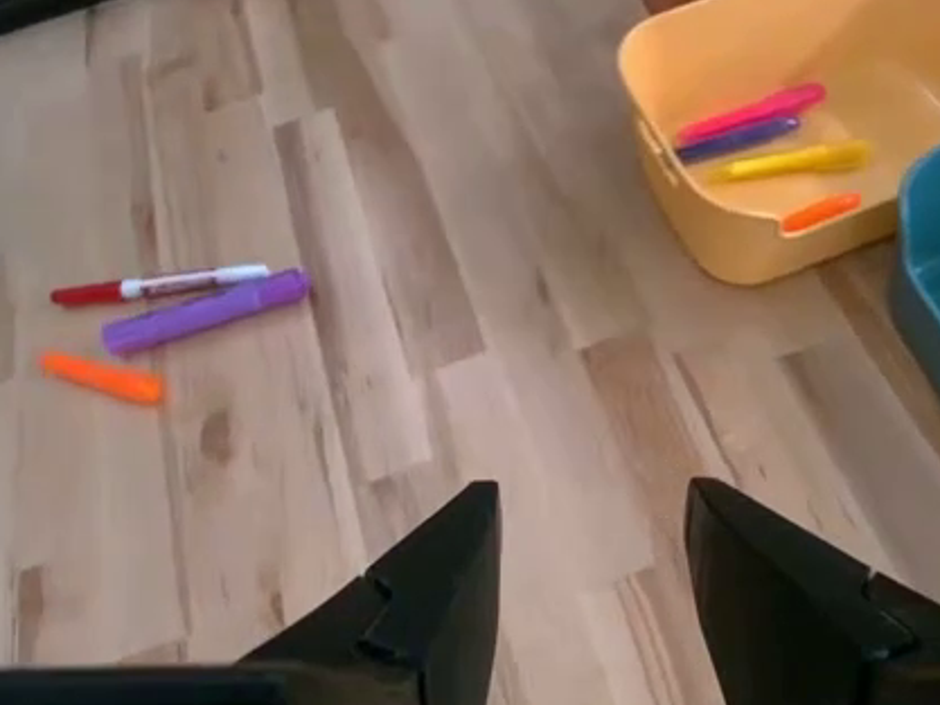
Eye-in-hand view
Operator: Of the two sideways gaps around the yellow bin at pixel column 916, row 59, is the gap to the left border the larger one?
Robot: Yes
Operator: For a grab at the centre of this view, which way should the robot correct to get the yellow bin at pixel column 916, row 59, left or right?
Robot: Right
